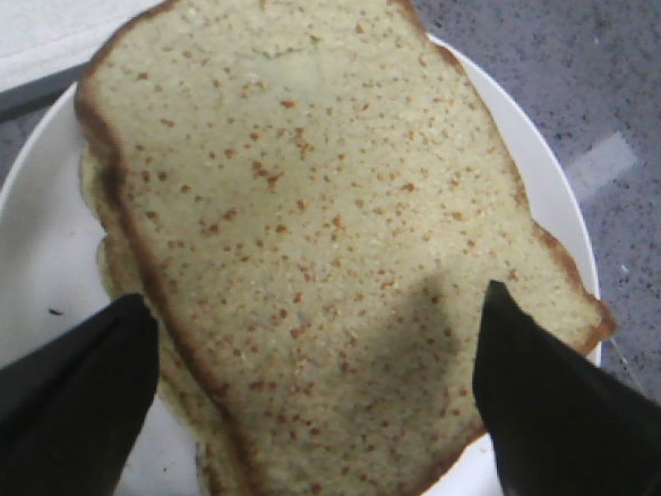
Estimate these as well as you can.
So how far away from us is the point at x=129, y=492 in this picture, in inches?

5.9

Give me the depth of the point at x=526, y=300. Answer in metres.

0.161

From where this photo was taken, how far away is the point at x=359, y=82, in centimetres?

15.5

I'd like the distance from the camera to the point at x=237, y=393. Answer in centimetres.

13.7

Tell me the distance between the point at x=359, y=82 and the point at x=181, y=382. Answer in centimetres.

9.3

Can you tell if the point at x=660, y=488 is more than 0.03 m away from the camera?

yes

